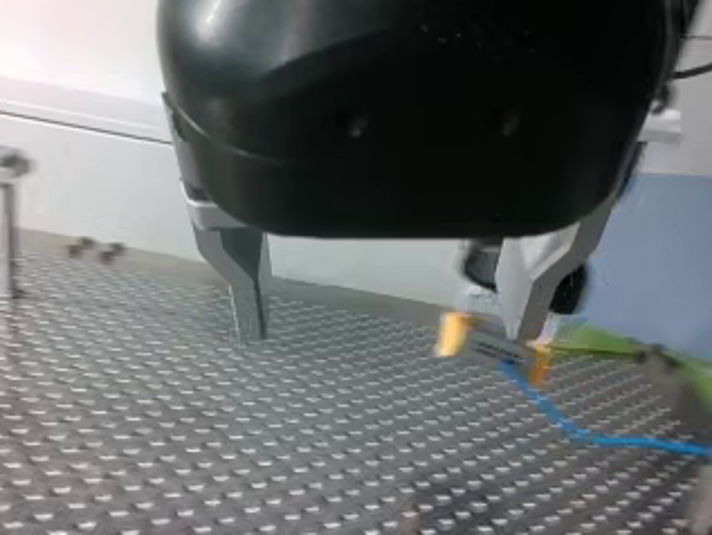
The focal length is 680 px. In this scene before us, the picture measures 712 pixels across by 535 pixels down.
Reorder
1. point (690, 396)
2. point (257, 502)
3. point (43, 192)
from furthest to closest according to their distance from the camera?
1. point (43, 192)
2. point (690, 396)
3. point (257, 502)

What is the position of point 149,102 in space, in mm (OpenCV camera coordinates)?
(-398, -318, 1320)

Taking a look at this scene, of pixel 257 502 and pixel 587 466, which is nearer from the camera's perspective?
pixel 257 502

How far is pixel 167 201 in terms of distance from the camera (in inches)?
44.29

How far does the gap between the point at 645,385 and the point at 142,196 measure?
2.739 ft

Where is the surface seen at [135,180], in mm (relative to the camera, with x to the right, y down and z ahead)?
(-361, -142, 1116)

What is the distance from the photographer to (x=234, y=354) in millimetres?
496

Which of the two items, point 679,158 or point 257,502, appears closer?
point 257,502

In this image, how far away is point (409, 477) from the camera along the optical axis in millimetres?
388

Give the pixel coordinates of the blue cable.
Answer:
[616,437]

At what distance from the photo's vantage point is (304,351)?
1.707 ft

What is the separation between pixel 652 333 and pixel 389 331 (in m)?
0.32

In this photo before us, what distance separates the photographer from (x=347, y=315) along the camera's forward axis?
60.7 centimetres

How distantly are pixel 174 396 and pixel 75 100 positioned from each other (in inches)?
37.52

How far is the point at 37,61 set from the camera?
129.4cm

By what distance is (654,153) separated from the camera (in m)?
1.21

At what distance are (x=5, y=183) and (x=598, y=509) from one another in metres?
0.42

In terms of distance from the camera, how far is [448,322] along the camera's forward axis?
1.376 ft
